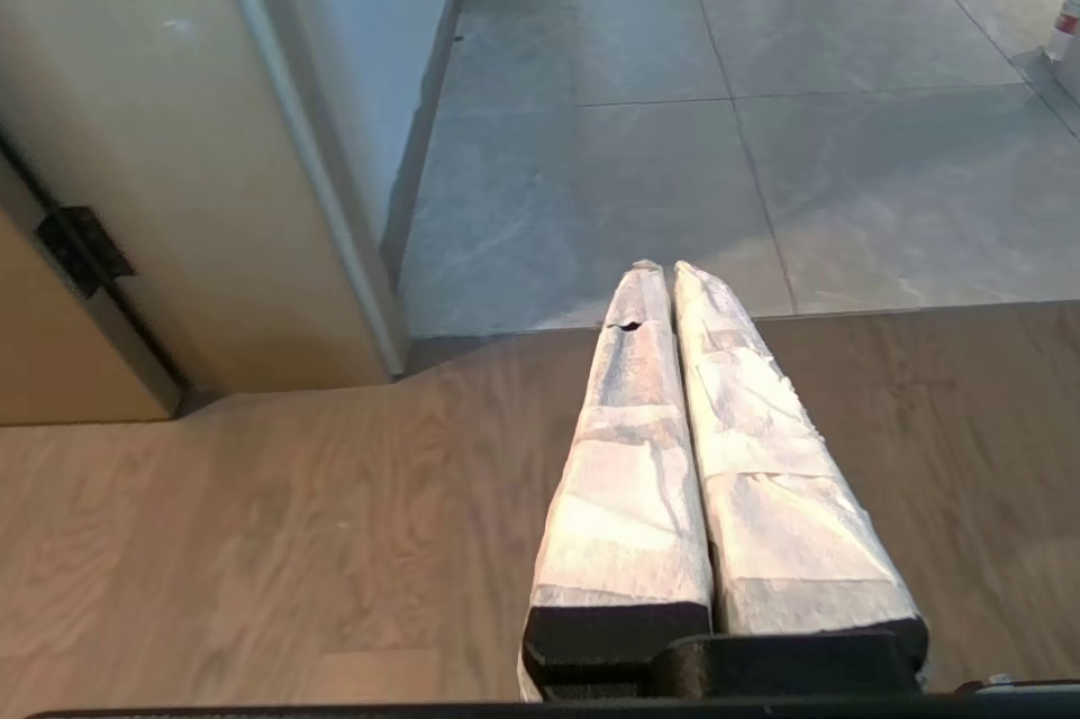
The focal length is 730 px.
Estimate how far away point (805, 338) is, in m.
1.01
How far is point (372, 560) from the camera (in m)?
0.81
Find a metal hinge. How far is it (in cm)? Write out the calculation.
Pixel: (71, 234)
Edge pixels: (56, 210), (103, 278)
Size in pixels = √((103 − 56)² + (278 − 210)²) = 83 px
Physical size ≈ 8.5 cm
Depth = focal length × physical size ÷ size in pixels = 730 × 8.5 ÷ 83 = 74.8 cm
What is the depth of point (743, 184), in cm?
125.5
